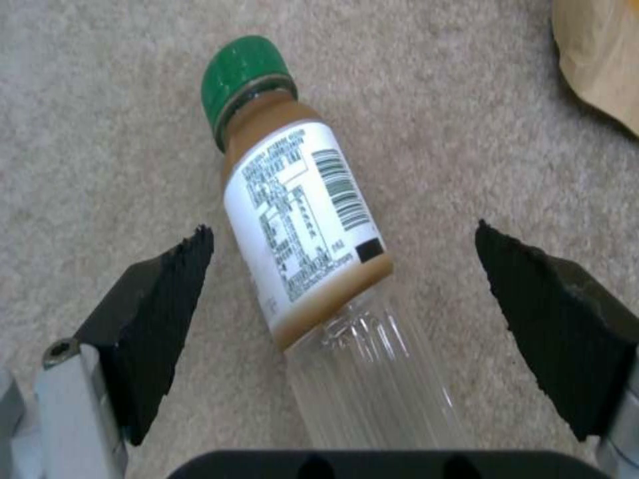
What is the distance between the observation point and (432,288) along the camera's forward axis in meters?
0.164

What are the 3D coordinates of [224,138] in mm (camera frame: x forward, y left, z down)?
(134, 39, -32)

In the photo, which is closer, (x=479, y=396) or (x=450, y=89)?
(x=479, y=396)

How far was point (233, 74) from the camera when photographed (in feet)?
0.424

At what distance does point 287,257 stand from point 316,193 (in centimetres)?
2.0

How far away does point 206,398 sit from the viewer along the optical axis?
148 millimetres

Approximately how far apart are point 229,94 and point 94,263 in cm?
9.4

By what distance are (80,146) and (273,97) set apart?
11.1 cm

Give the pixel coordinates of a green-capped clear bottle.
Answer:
[300, 219]

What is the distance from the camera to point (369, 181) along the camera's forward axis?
172 millimetres

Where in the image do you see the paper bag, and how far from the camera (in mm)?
[600,54], 167 mm

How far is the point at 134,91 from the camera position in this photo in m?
0.175

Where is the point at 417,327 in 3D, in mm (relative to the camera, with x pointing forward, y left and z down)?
(159, -48, 31)

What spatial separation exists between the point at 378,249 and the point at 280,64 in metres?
0.072

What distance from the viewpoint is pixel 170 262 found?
9.5 cm

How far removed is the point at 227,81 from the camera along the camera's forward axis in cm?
12.9

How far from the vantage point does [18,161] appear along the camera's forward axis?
164 mm

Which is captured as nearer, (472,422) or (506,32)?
(472,422)
